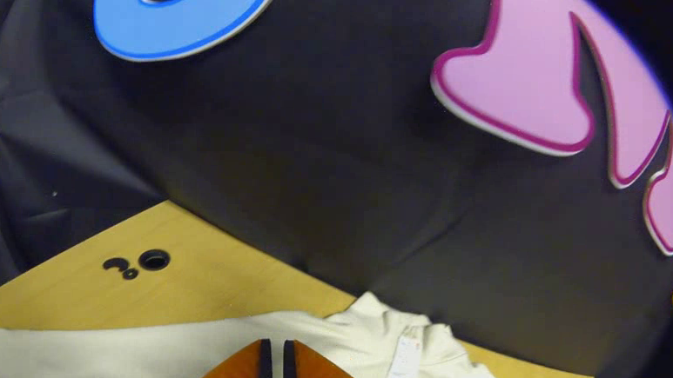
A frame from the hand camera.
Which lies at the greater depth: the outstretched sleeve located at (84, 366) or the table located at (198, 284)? table
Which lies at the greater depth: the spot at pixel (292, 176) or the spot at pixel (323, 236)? spot at pixel (323, 236)
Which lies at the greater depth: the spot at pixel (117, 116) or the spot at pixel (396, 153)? spot at pixel (117, 116)
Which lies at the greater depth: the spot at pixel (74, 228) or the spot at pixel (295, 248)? spot at pixel (74, 228)
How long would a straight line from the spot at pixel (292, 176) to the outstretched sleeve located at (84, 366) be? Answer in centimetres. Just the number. 37.1
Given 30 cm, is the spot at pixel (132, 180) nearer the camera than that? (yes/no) No.
